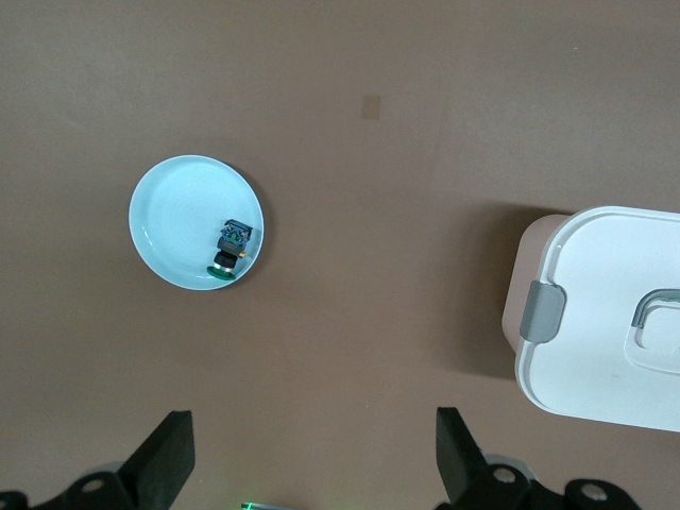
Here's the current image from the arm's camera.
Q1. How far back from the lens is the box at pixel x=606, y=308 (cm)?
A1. 42.4

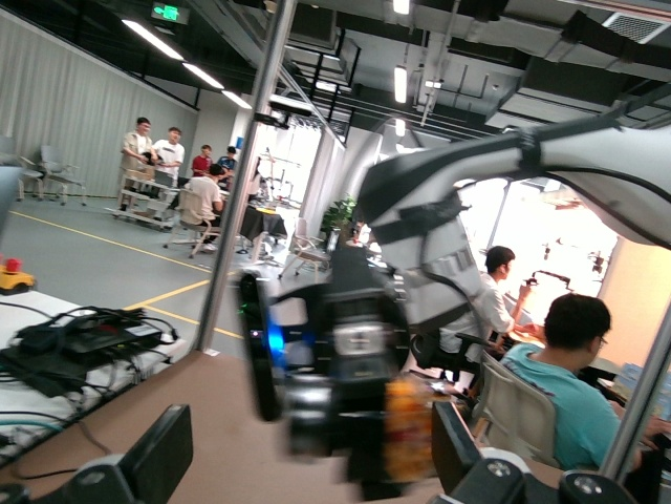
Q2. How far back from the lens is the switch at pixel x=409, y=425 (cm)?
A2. 21.8

